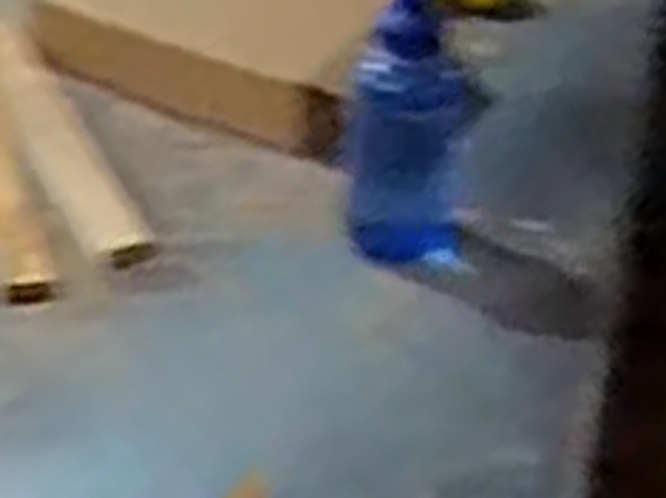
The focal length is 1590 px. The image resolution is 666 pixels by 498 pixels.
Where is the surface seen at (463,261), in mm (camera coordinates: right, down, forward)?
(117, 12, 1433)

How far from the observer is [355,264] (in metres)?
1.448

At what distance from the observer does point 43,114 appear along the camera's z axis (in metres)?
1.614

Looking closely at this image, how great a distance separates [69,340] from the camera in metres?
1.305

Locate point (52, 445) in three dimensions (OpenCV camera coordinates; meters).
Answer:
(-0.215, 0.151, 1.215)

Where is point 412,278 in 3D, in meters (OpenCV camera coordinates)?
(0.072, 0.027, 1.438)

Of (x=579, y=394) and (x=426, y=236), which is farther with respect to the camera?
(x=426, y=236)

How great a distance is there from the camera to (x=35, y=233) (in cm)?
145.3

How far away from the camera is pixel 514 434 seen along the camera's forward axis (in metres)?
1.230

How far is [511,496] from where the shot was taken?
46.27 inches

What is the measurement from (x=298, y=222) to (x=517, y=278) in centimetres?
20.9

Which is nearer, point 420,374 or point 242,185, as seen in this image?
point 420,374

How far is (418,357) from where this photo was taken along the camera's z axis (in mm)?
1344

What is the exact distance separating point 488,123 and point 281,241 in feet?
0.728

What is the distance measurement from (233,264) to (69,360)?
244 mm

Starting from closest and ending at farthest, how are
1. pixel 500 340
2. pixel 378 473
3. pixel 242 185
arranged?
pixel 378 473 < pixel 500 340 < pixel 242 185

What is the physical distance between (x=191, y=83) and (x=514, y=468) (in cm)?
60.7

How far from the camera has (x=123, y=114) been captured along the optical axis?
160.0 centimetres

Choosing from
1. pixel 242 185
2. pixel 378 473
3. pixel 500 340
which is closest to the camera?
pixel 378 473

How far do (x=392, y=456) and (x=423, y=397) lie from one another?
0.307 feet

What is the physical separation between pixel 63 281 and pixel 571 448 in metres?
0.461

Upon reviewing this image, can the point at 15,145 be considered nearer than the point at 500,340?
No

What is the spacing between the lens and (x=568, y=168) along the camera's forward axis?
1527 mm
